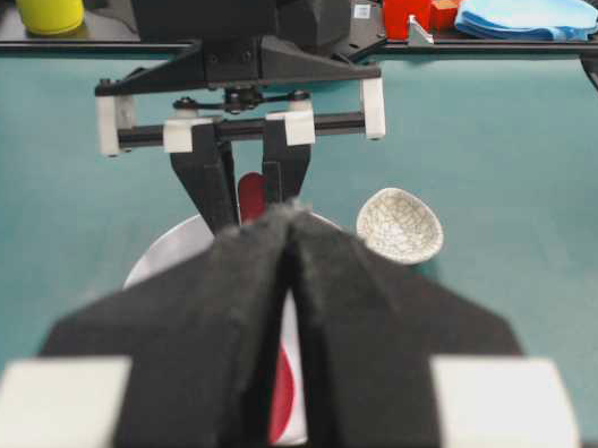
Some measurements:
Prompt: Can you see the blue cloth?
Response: yes

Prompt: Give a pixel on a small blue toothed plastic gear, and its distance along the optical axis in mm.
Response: I can't spot any small blue toothed plastic gear.

